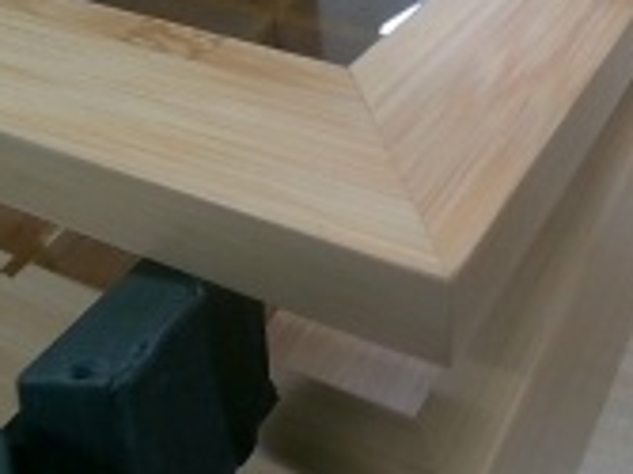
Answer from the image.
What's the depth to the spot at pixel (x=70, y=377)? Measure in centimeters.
6.6 centimeters
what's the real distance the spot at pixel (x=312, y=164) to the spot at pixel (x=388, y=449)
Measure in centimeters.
3.2 centimeters
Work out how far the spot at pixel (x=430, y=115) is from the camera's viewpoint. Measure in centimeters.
8.1 centimeters
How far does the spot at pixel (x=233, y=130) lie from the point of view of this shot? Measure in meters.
0.082 meters
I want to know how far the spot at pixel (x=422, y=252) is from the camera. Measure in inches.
2.7 inches
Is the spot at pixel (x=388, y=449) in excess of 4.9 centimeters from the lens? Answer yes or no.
yes
